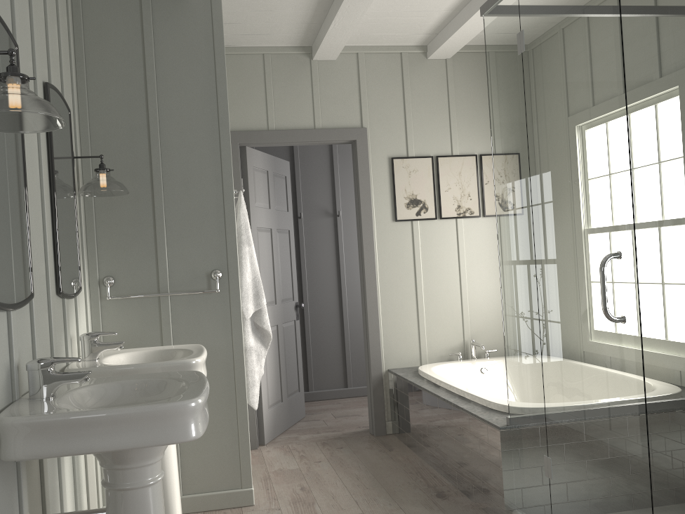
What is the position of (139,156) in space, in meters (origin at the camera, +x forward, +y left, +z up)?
(3.14, 1.05, 0.52)

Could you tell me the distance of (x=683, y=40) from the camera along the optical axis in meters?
1.75

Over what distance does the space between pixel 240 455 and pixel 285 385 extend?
4.93ft

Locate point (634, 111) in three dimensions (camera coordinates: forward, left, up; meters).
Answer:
(1.95, -0.88, 0.44)

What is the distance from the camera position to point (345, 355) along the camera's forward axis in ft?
18.8

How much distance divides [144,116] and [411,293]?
2271mm

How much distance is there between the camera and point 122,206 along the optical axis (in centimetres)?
311

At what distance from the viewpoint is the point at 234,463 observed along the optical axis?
3.21 metres

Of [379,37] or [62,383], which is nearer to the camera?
[62,383]

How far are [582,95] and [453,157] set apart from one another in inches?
94.8

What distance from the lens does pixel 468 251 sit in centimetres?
463

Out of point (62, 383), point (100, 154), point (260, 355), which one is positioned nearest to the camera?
point (62, 383)

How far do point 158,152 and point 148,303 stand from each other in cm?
78

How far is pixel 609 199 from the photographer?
6.86 feet

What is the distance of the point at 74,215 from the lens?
8.86 feet

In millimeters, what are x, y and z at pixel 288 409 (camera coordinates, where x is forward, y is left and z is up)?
(4727, 419, -1166)

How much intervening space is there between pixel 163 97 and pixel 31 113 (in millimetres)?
1665

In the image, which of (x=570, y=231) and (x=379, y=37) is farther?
(x=379, y=37)

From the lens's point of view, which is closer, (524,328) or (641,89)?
(641,89)

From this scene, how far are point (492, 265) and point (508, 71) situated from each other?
2197mm

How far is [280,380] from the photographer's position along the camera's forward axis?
15.2 feet

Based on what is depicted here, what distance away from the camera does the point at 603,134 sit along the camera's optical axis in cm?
210

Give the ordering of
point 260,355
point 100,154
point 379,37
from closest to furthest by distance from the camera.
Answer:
point 100,154 → point 260,355 → point 379,37
